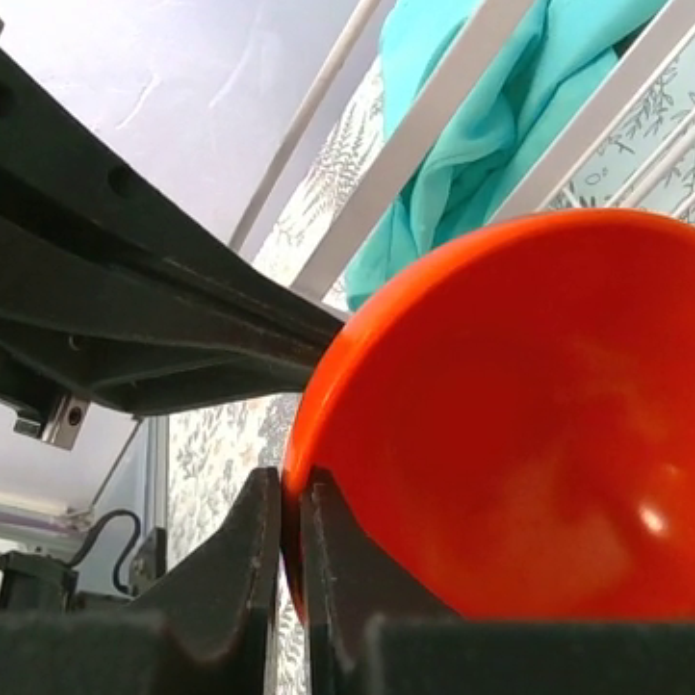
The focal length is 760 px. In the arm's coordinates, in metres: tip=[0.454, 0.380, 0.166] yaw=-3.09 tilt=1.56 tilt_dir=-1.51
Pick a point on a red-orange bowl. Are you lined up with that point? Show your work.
Red-orange bowl: pixel (553, 416)
Going straight down, the gripper lands at: (579, 575)
Offset right in the picture ≈ 0.016 m, ignoring height (the point only appears left of the landing spot because of the viewpoint)
Offset up in the picture ≈ 0.031 m
Picture right, in the arm's axes = (cos(yaw), sin(yaw)) = (cos(-3.09), sin(-3.09)) = (-0.999, -0.052)
Picture up, in the arm's axes = (-sin(yaw), cos(yaw)) = (0.052, -0.999)
Move = offset right × picture right + offset up × picture up = 0.016 × (-0.999, -0.052) + 0.031 × (0.052, -0.999) = (-0.014, -0.032) m
Target = tip + move = (0.454, 0.380) + (-0.014, -0.032) = (0.440, 0.348) m
Distance to move = √((-0.014)² + (-0.032)²) = 0.035 m
Lined up (within 0.02 m)? 0.035 ≥ 0.02, so no
